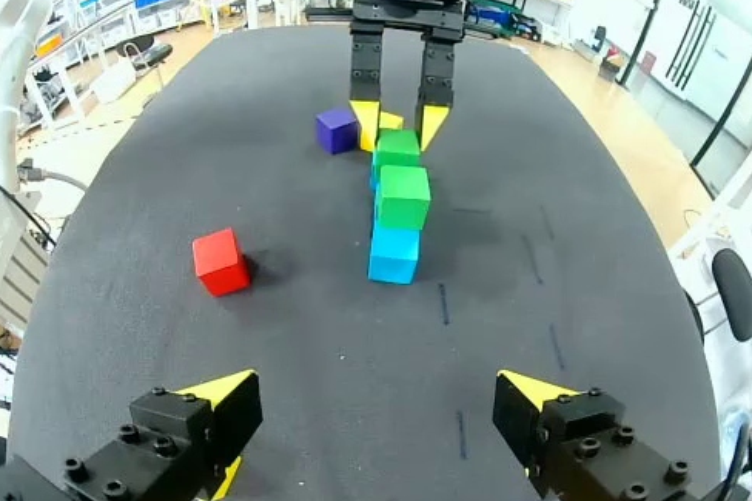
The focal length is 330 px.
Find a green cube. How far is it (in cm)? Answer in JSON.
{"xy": [401, 196], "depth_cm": 19.0}
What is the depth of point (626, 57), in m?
2.889
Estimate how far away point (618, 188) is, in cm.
33.1
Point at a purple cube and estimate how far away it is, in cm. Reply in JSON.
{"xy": [336, 125], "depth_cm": 27.4}
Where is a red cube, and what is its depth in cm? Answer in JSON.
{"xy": [219, 264], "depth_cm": 18.5}
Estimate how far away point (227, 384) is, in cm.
8.5
